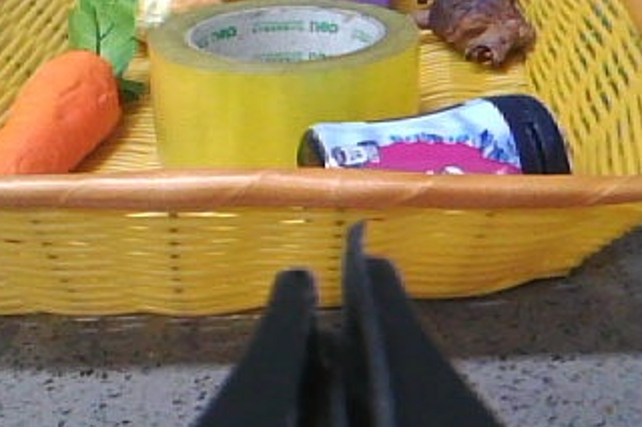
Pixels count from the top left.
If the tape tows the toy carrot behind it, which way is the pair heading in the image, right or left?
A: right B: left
A
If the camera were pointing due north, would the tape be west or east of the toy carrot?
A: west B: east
B
